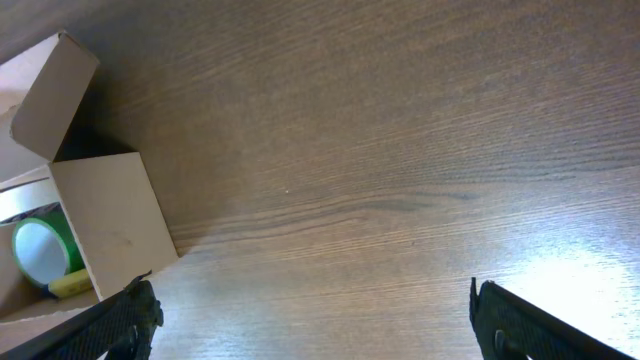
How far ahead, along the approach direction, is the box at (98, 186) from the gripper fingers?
Roughly 207 mm.
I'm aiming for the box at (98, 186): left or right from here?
Left.
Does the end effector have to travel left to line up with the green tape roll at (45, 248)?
Yes.
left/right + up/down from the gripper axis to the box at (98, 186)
213 mm to the left; 65 mm down.
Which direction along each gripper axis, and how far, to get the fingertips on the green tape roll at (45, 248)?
314 mm to the left; 155 mm down; 228 mm forward.
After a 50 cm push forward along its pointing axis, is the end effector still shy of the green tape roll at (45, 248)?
No.
